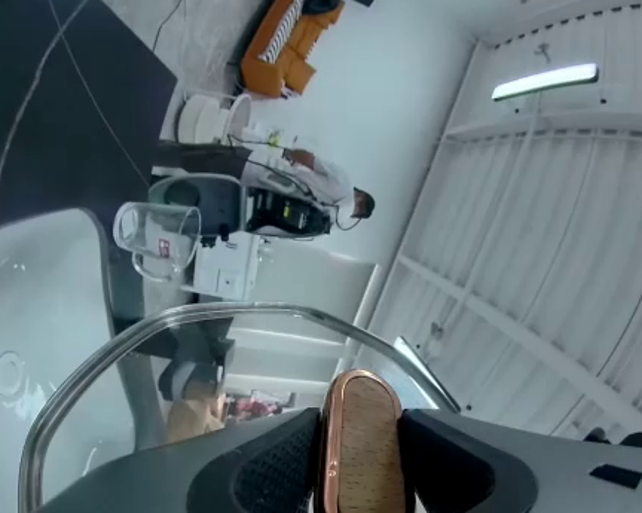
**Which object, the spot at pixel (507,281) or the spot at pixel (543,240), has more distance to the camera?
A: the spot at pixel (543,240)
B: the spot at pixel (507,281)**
B

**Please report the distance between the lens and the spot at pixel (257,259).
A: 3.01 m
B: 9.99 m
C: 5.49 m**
A

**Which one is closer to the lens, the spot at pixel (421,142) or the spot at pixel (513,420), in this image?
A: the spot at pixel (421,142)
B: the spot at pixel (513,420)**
B

